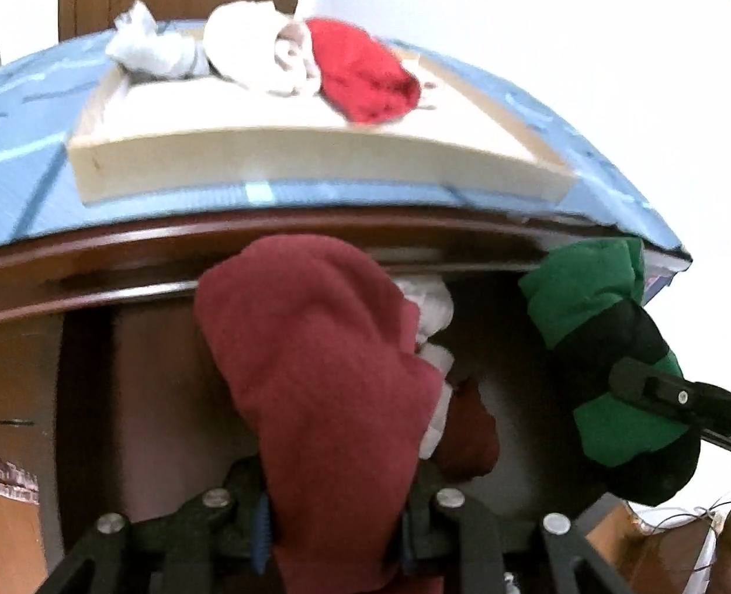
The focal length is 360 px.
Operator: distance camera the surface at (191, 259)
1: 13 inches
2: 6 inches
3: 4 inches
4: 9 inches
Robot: 2
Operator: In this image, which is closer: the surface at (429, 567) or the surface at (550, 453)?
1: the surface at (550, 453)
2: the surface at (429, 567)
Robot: 2
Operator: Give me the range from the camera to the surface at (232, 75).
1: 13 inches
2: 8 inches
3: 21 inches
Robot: 2
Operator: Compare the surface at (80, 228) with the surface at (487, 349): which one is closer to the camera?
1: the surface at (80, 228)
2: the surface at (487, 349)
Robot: 1
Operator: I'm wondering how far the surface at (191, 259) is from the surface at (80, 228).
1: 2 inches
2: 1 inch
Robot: 1
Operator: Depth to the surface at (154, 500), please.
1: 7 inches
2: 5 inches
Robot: 1
